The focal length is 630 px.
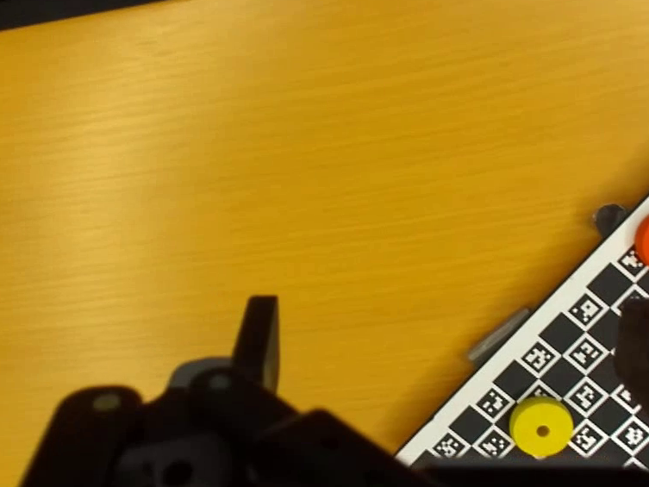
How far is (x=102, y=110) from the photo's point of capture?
40.8 cm

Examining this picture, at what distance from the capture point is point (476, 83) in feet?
1.239

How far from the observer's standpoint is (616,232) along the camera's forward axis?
0.362m

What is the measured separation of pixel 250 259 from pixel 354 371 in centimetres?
10.1

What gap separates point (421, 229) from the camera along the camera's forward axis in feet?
1.303

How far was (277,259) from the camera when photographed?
1.350 ft

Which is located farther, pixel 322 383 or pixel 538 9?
pixel 322 383

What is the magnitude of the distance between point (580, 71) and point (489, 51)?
0.177 feet

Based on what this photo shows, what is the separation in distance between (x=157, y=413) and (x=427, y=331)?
31.1cm

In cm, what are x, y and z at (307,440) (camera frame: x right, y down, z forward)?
(-0.2, 2.9, 9.2)

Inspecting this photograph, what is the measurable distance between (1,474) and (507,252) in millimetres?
391

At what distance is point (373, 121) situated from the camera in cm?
38.8

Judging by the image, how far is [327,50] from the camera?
384 millimetres

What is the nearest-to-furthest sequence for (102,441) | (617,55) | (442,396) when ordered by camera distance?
(102,441)
(617,55)
(442,396)

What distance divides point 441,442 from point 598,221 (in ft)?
0.545

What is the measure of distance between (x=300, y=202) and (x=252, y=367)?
0.282m

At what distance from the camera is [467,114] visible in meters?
0.381

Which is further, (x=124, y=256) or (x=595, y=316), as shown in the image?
(x=124, y=256)

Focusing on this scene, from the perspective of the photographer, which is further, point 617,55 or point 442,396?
point 442,396

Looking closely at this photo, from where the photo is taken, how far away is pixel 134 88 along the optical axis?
40.3 cm

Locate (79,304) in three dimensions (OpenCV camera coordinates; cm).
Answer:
(-16.7, 4.2, 43.3)

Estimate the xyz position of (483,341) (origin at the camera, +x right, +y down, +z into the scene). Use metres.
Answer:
(0.100, 0.061, 0.395)

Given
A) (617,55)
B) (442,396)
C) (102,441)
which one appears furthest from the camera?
(442,396)
